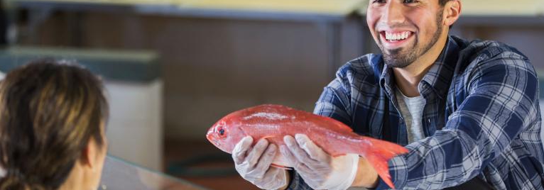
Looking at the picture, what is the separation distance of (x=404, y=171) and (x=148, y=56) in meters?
3.05

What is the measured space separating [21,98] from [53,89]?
5 centimetres

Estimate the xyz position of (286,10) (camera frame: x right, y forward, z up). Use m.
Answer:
(0.08, 5.12, 0.48)

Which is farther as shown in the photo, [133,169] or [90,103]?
[133,169]

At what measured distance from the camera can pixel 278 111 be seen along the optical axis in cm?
174

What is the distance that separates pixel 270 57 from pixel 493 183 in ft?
12.8

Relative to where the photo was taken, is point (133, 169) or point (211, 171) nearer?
point (133, 169)

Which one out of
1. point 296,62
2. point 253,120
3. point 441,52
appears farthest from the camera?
point 296,62

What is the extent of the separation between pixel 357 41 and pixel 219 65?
960 millimetres

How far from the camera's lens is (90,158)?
59.8 inches

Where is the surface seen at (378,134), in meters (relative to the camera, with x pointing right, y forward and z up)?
(0.25, 2.12, -0.09)

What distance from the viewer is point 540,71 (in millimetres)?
4103

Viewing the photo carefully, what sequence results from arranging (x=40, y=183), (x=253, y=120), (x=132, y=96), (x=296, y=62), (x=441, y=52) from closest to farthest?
1. (x=40, y=183)
2. (x=253, y=120)
3. (x=441, y=52)
4. (x=132, y=96)
5. (x=296, y=62)

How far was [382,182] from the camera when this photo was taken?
1.73 meters

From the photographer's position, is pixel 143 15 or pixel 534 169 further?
pixel 143 15

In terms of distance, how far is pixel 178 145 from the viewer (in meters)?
5.88

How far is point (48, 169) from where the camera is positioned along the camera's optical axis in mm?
1449

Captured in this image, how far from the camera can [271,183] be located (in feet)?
6.22

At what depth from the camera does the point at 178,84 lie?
6.05 meters

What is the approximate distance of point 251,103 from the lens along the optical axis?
19.5ft

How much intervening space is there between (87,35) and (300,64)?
4.83 feet

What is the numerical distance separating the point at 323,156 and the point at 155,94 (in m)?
3.08

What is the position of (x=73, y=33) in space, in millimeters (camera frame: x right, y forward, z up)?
(-1331, 6022, 412)
